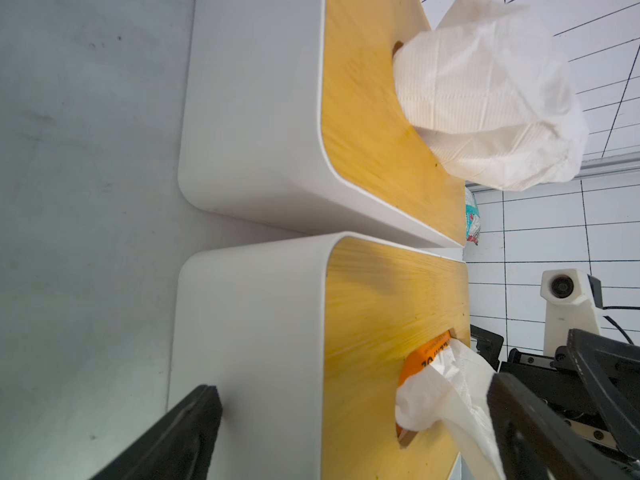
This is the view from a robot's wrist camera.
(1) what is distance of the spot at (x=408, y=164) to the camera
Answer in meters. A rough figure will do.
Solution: ~0.13 meters
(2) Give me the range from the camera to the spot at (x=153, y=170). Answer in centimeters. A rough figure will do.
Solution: ~13 centimeters
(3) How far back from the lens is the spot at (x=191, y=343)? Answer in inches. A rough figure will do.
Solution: ~5 inches
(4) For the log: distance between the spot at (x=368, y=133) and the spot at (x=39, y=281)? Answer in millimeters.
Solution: ~126 millimeters
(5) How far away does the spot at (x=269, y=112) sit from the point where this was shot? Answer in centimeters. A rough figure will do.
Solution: ~9 centimeters
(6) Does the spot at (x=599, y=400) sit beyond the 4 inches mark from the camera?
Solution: yes
